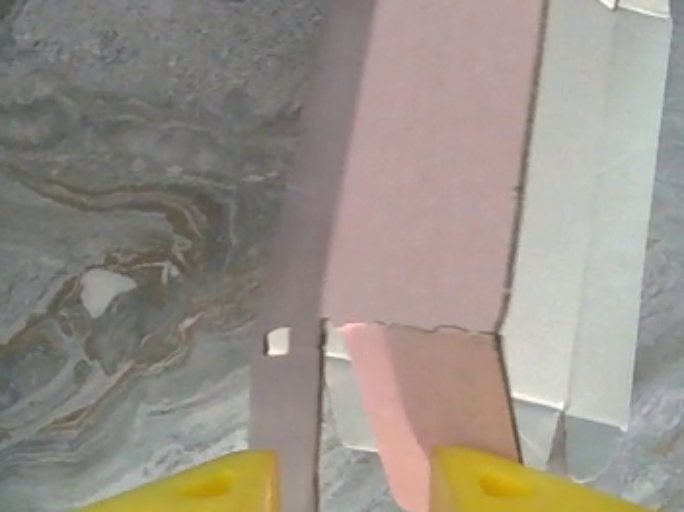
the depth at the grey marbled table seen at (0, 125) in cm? That's 31.7 cm.
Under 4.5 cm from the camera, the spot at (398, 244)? no
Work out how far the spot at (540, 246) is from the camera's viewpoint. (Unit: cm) About 33.5 cm.
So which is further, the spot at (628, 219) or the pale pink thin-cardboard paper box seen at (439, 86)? That would be the spot at (628, 219).
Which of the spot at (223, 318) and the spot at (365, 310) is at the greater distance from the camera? I'd go with the spot at (223, 318).
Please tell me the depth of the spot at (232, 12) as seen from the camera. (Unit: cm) That's 33.7 cm.
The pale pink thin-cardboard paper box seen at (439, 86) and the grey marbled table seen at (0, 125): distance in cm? My estimate is 27.2 cm.
